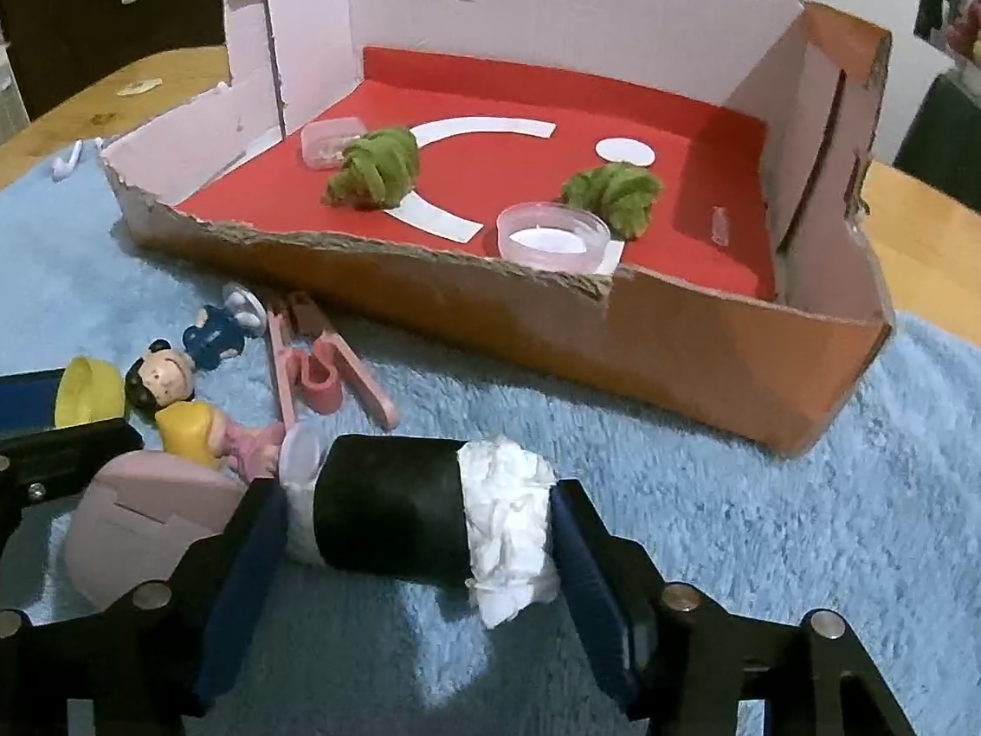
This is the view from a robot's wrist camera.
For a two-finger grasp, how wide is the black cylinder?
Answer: Close to 1.3 in.
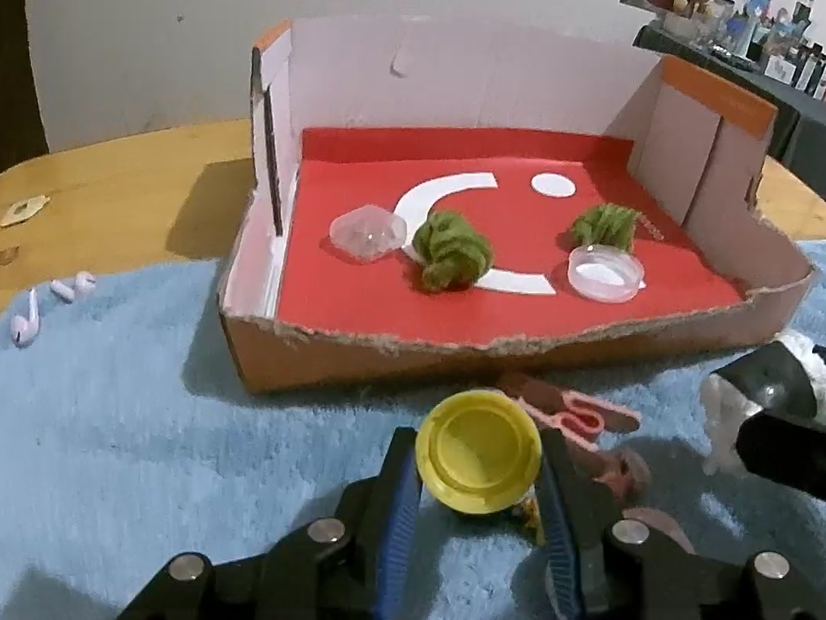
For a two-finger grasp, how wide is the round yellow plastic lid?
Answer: Close to 1.2 in.
